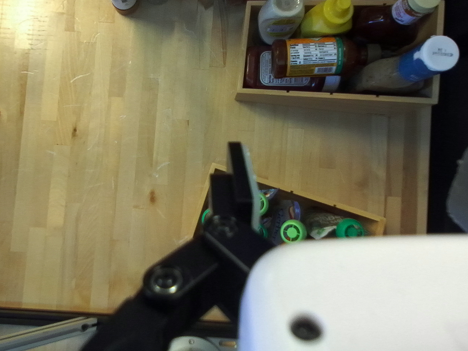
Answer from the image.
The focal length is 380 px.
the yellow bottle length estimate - 2.6 in
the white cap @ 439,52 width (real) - 1.7 in
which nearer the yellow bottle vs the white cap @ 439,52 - the white cap
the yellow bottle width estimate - 1.8 in
